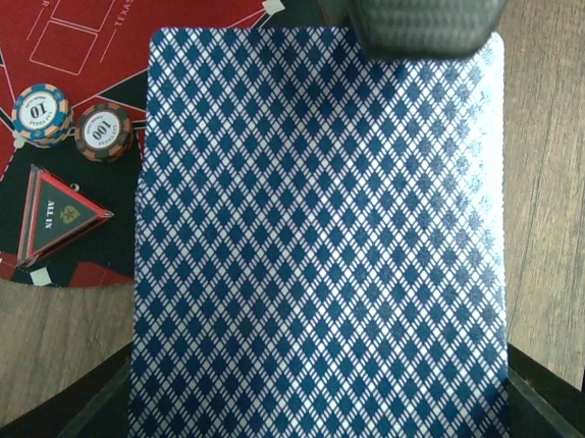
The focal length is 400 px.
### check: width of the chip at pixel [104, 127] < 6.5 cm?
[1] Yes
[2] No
1

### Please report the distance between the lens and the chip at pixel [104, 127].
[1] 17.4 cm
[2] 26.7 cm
2

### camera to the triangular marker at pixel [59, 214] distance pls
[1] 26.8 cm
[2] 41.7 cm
1

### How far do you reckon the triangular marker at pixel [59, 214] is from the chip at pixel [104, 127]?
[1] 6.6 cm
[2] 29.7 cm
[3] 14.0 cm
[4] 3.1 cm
1

